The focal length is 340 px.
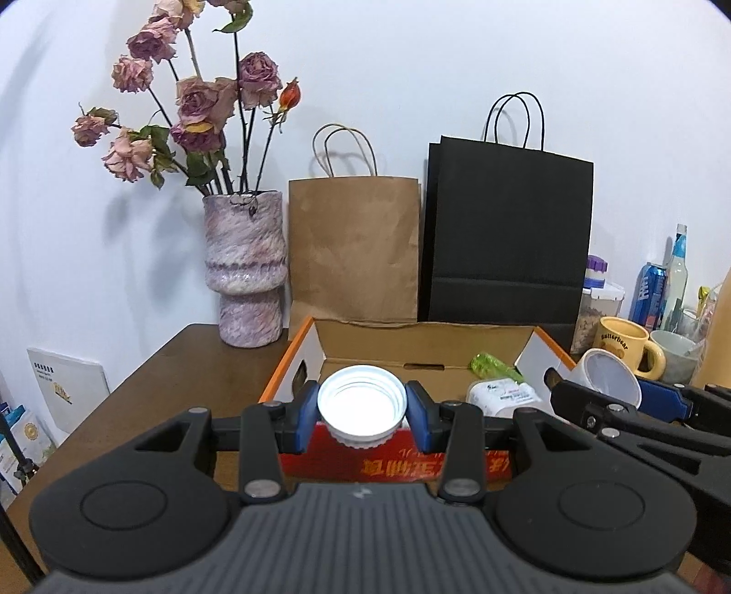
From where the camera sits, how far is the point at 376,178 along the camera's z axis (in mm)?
494

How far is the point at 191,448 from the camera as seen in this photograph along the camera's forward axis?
72 mm

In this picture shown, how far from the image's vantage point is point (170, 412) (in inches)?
13.92

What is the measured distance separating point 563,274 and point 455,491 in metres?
0.508

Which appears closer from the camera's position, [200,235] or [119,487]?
[119,487]

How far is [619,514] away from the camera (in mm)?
40

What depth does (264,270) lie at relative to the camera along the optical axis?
0.492 meters

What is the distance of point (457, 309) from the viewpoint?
493 mm

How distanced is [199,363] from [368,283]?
0.953 feet

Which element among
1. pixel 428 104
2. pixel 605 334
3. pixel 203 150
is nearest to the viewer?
pixel 203 150

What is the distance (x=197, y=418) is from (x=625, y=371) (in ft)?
0.682

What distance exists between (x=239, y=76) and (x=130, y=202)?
0.424 meters

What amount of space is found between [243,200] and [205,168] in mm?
91

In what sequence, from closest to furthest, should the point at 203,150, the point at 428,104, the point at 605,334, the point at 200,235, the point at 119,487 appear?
1. the point at 119,487
2. the point at 203,150
3. the point at 605,334
4. the point at 428,104
5. the point at 200,235

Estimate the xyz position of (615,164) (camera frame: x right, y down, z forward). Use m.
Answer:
(0.508, -0.284, 0.504)

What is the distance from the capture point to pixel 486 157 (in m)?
0.429

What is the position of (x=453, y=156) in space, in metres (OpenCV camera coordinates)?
(0.125, -0.207, 0.432)

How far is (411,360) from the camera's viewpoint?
489 mm

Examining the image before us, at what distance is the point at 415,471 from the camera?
0.271m

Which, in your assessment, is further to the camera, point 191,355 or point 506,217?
point 191,355

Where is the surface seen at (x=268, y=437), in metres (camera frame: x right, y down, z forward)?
(-0.025, 0.034, 0.081)

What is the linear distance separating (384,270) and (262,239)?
19.0cm
